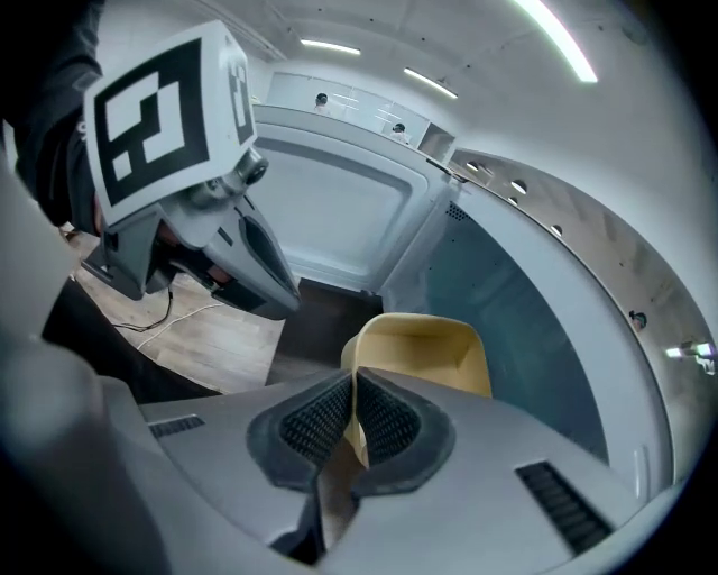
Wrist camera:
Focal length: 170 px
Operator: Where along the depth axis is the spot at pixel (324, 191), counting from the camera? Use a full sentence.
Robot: The estimated depth of the spot at pixel (324, 191) from the camera is 209 mm.
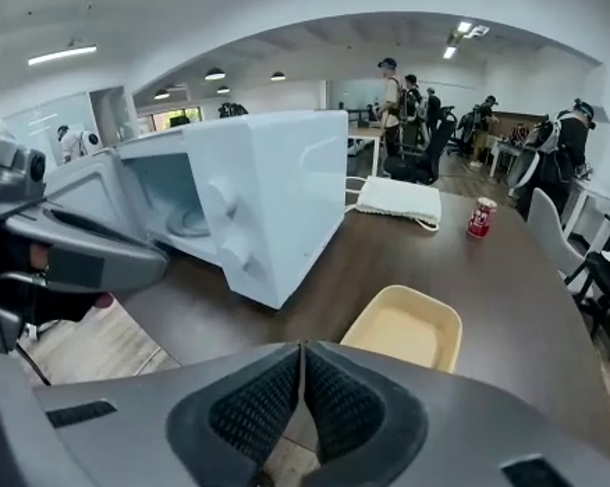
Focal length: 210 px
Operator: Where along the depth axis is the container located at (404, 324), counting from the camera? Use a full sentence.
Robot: The estimated depth of the container located at (404, 324) from the camera is 269 mm.
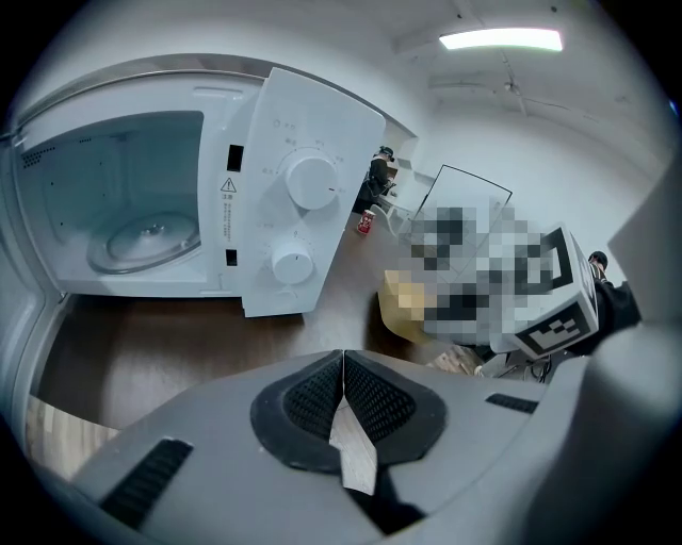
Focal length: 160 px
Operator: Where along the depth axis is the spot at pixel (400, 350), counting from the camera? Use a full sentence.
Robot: The estimated depth of the spot at pixel (400, 350) from the camera is 249 mm.
